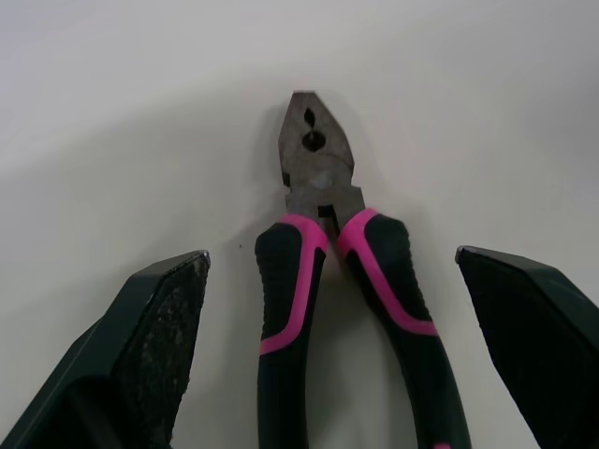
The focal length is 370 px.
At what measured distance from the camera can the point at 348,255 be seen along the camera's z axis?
117 mm

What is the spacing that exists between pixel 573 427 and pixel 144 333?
0.07 m

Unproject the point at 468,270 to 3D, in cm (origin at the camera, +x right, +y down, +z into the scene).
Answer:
(4.4, 1.2, 9.7)

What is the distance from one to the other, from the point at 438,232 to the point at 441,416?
62 millimetres

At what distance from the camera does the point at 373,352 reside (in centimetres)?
11.3

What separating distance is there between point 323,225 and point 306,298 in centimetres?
3.6

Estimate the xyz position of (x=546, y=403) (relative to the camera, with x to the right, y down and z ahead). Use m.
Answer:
(0.044, 0.033, 0.066)

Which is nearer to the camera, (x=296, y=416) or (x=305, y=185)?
(x=296, y=416)

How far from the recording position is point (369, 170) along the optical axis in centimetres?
14.6

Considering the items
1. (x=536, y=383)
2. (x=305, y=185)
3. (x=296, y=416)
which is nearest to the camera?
(x=536, y=383)

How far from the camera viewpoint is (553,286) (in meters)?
0.07

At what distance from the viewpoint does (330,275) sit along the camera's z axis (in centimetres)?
12.6

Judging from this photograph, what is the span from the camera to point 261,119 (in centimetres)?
15.7

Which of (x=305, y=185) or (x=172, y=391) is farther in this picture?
(x=305, y=185)

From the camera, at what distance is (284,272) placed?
108 millimetres

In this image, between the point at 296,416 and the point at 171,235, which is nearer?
the point at 296,416

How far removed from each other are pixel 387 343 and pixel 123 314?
3.19 inches

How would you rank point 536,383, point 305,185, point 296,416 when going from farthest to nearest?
point 305,185, point 296,416, point 536,383

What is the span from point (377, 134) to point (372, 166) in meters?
0.02

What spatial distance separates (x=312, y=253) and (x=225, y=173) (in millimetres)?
56

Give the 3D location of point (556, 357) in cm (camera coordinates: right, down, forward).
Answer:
(4.4, 2.3, 6.4)

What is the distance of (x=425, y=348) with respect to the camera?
0.321 feet

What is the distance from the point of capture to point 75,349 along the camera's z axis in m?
0.06
